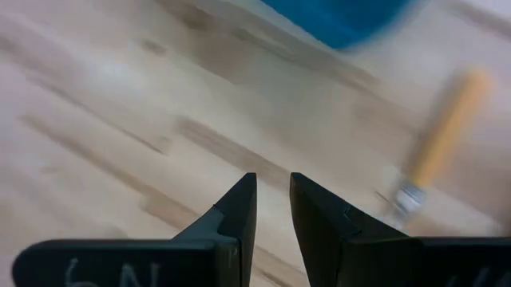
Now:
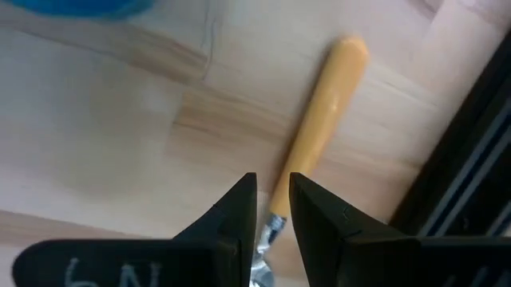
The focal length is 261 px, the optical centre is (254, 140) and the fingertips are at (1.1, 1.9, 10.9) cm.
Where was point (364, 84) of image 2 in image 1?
[485, 103]
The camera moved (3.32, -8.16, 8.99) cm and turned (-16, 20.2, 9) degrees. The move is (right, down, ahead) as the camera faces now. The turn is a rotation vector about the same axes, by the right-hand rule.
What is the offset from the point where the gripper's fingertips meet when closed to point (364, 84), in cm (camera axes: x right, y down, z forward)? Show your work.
Match in image 1: (485, 103)
Lens distortion: small
Corrected for the turn = (485, 103) rotated by (16, -20.2, -9) degrees = (356, 13)
Parallax in y = 13 - 84 = -71 px
Pixels from centre = 13 - 140 = -127 px
Depth = (focal length · move down - pixels from centre · move ahead) / parallax = (261 · (-8.16) - (-127) · 8.99) / (-71) = (-2129.76 - (-1141.73)) / (-71) = -988.03 / (-71) = 13.9 cm
Right of the camera = (x - centre x) · depth / focal length = (364 - 254) · 13.9 / 261 = 5.9 cm
Down from the camera = (y - centre y) · depth / focal length = (84 - 140) · 13.9 / 261 = -3.0 cm
Offset = (right, down, depth) - fingertips = (5.9, -3.0, 13.9) - (1.1, 1.9, 10.9) = (4.8, -4.9, 3.0) cm
Is that point where the fingertips would close? no
